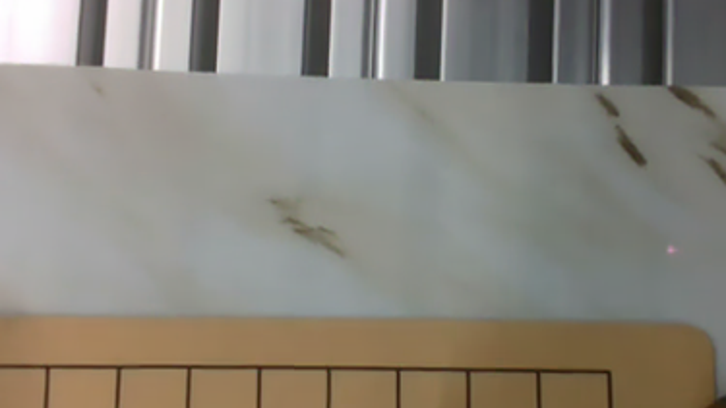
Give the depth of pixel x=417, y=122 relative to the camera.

30.7 cm.

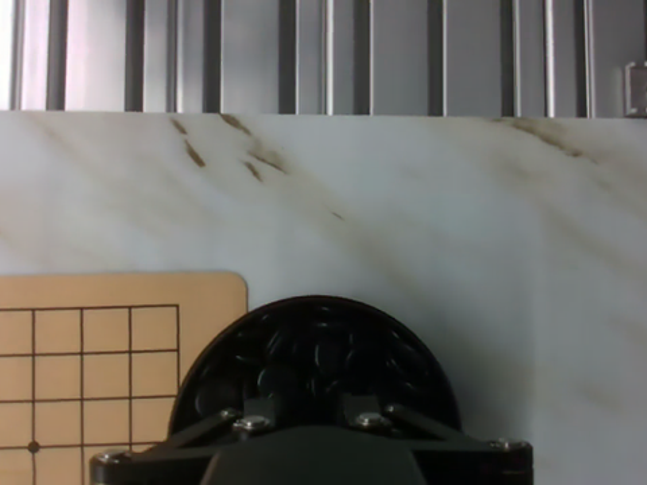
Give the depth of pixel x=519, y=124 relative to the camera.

32.1 cm.

